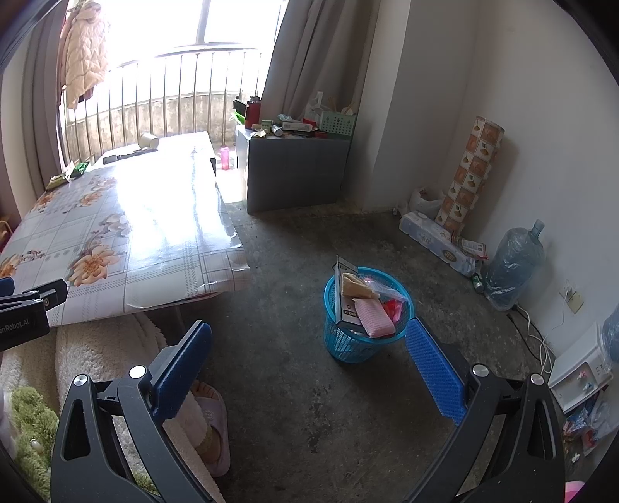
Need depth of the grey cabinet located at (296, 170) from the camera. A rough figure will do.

about 1.16 m

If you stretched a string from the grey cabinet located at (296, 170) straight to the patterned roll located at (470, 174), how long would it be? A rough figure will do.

about 0.94 m

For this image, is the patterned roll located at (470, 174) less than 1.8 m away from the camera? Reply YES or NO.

YES

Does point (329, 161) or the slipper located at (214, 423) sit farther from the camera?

point (329, 161)

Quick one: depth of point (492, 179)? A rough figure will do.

about 1.03 m

